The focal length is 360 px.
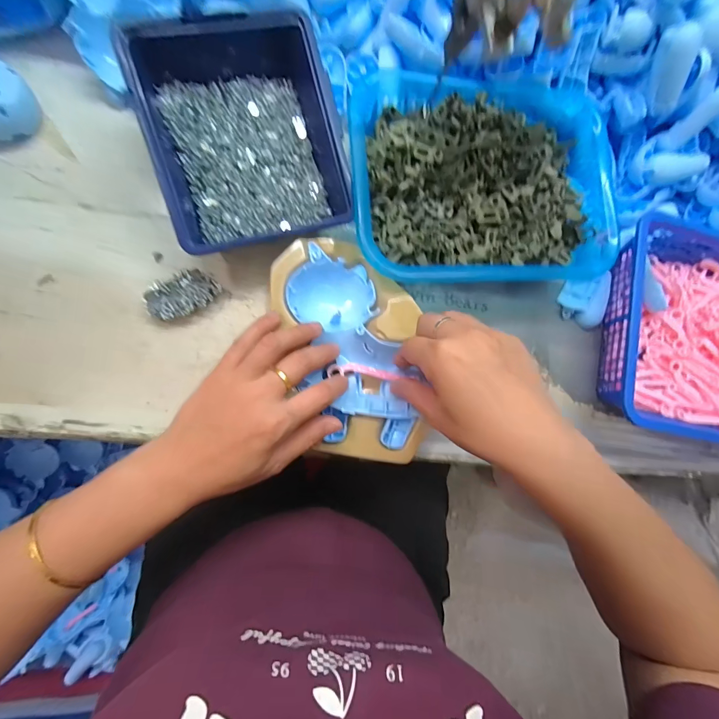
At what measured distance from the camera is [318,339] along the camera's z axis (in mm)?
301

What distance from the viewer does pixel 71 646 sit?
2.132ft

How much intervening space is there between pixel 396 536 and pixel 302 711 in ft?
0.896

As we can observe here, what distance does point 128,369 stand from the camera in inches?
11.98

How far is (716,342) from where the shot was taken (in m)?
0.383

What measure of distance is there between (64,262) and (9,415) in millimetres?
131

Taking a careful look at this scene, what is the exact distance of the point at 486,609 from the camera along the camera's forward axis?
3.298ft

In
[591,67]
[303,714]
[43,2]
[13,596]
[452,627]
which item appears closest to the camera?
[303,714]

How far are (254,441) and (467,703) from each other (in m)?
0.183

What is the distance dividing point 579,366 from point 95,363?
473mm

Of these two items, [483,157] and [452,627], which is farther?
[452,627]

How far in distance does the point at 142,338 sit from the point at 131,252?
0.255ft

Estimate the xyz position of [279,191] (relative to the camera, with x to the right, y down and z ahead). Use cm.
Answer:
(-7.2, -15.0, 32.1)

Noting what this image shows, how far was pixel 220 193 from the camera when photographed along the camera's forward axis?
31.8cm

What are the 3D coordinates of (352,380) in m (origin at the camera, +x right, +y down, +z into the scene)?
(-0.006, 0.018, 0.310)

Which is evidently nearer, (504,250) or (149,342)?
(149,342)

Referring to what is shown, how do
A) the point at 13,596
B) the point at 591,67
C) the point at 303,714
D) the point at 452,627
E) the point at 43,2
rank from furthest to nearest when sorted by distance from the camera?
1. the point at 452,627
2. the point at 591,67
3. the point at 43,2
4. the point at 13,596
5. the point at 303,714

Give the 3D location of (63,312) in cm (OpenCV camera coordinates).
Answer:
(-24.4, -3.8, 29.6)

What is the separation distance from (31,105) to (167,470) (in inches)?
12.75

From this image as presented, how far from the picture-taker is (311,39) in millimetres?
282

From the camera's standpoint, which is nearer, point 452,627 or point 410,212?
point 410,212

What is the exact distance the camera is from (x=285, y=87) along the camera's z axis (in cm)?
31.8

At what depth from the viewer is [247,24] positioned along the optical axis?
10.83 inches
